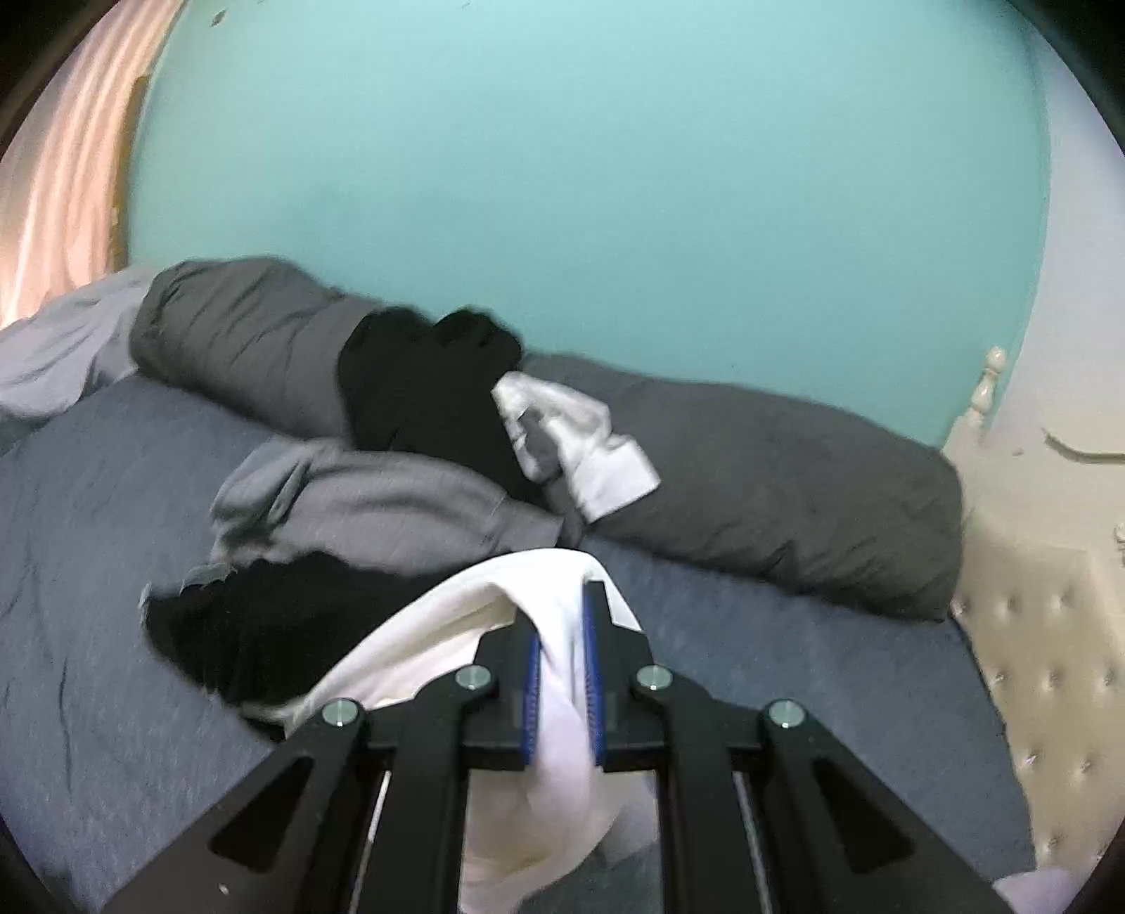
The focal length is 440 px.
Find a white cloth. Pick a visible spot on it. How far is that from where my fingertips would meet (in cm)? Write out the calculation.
Where the fingertips would meet: pixel (567, 605), depth ~ 12.9 cm
White cloth: pixel (607, 471), depth ~ 56.6 cm
Ahead = object depth - fingertip depth = 56.6 - 12.9 = 43.7 cm
Right of the fingertips ~ 5.5 cm
Down from the fingertips ~ -5.5 cm
Distance = sqrt(ahead**2 + right**2 + down**2) = sqrt(43.7**2 + 5.5**2 + (-5.5)**2) = 44.4 cm
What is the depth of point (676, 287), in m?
0.710
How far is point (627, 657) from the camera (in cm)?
8.7
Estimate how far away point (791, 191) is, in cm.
57.0
